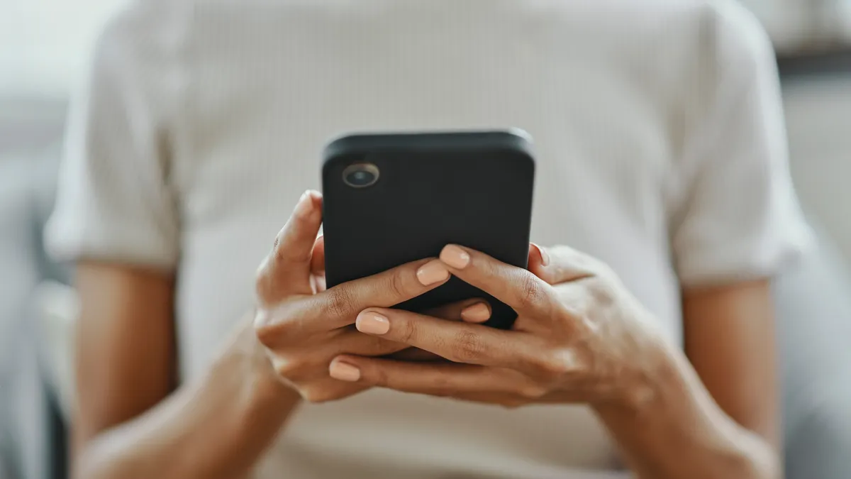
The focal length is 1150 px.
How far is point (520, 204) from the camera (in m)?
0.432
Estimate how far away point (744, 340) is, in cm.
57.6
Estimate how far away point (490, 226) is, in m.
0.434
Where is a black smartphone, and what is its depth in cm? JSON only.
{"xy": [427, 204], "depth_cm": 42.9}
